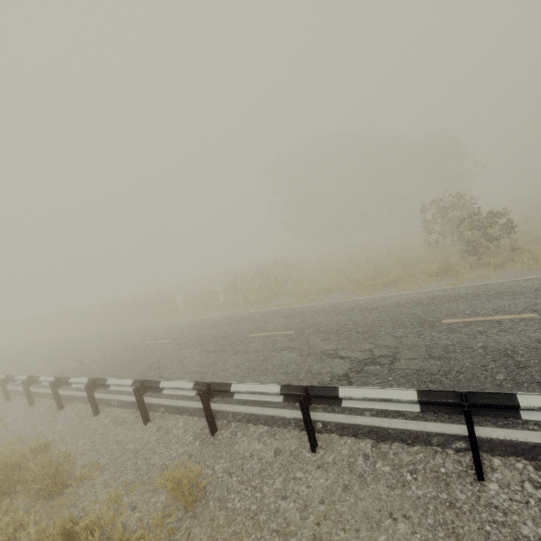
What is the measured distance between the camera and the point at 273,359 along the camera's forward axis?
711 cm

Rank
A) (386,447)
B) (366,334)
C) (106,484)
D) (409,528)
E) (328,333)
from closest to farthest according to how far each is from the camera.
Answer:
(409,528) → (386,447) → (106,484) → (366,334) → (328,333)

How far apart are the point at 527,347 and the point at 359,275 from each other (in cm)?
1152

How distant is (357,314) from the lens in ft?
29.0

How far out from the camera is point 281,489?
3592 millimetres

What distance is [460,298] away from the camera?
8000mm

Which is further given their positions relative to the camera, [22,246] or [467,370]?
[22,246]

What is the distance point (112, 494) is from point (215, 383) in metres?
2.12

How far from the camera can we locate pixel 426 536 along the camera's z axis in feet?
8.80

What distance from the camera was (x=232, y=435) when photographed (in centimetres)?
488

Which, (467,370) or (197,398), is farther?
(197,398)

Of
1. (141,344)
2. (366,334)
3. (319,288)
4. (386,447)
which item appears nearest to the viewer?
(386,447)

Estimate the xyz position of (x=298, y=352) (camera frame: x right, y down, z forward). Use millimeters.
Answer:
(747, 2151, 7133)

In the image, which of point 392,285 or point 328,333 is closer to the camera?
point 328,333

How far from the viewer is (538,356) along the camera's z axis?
454 centimetres

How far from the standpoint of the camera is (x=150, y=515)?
12.2ft

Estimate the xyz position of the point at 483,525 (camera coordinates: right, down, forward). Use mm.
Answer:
(2093, 2499, 2652)

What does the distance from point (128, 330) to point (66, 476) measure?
13339mm

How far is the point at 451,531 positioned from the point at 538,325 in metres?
4.73

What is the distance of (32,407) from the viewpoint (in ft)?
29.0

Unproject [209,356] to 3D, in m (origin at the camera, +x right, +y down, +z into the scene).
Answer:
(-1.94, 2.72, 8.56)
